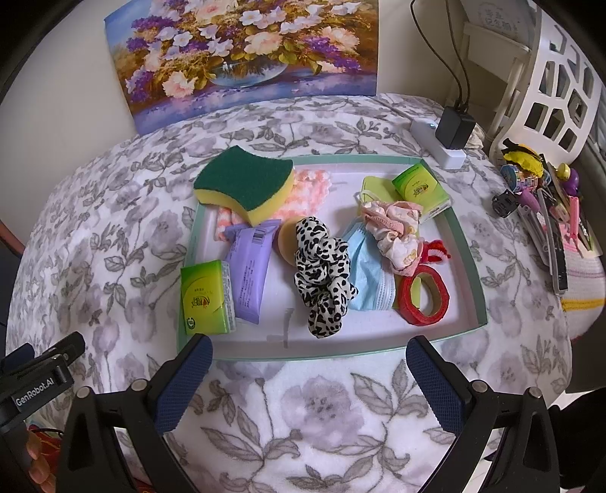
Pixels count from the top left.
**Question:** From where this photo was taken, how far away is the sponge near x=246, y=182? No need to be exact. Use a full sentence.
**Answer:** From the viewpoint of this photo, the sponge near x=246, y=182 is 8 in away.

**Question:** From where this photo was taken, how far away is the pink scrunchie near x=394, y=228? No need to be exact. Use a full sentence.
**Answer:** From the viewpoint of this photo, the pink scrunchie near x=394, y=228 is 7 in away.

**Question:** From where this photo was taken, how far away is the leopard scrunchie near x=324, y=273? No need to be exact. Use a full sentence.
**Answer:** From the viewpoint of this photo, the leopard scrunchie near x=324, y=273 is 7 in away.

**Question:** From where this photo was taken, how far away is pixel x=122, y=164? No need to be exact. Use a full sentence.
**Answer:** From the viewpoint of this photo, pixel x=122, y=164 is 14 in away.

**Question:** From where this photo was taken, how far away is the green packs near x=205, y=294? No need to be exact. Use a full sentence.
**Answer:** From the viewpoint of this photo, the green packs near x=205, y=294 is 7 in away.

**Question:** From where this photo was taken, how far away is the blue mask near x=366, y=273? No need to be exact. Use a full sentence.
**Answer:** From the viewpoint of this photo, the blue mask near x=366, y=273 is 8 in away.

